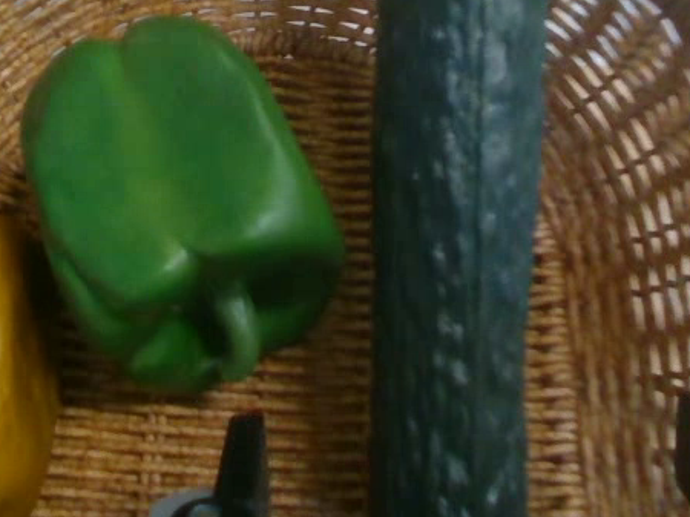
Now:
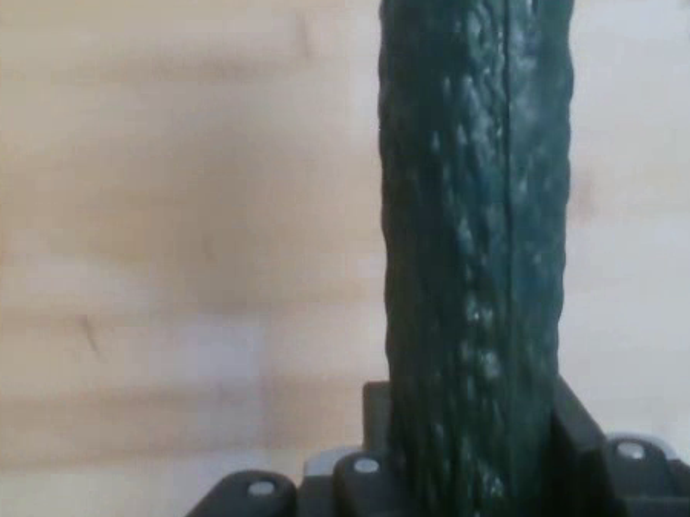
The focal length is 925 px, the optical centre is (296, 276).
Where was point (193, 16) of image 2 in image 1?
out of view
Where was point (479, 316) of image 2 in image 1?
moved
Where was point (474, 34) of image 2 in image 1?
moved
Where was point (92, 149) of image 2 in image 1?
out of view
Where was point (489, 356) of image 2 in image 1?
moved
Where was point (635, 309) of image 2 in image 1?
out of view
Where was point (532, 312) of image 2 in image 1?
moved
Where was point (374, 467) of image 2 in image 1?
on the gripper
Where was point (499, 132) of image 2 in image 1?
moved
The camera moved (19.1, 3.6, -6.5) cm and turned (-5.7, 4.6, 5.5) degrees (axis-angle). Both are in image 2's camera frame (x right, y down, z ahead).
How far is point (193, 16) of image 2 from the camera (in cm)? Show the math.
In image 1: out of view, so can't triangulate
Depth by eye ≈ 33.2 cm
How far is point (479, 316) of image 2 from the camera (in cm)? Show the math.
In image 1: it moved, so can't triangulate
Depth by eye ≈ 14.5 cm
